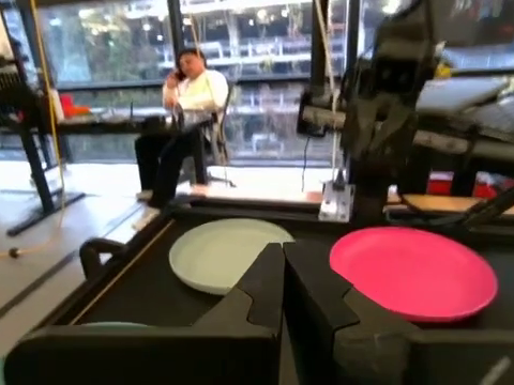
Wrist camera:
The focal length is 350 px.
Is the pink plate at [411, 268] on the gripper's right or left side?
right
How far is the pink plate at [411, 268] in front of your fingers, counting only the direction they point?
12.5 inches
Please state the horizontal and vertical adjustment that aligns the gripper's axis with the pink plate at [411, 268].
right 8.5 inches and down 8.0 inches
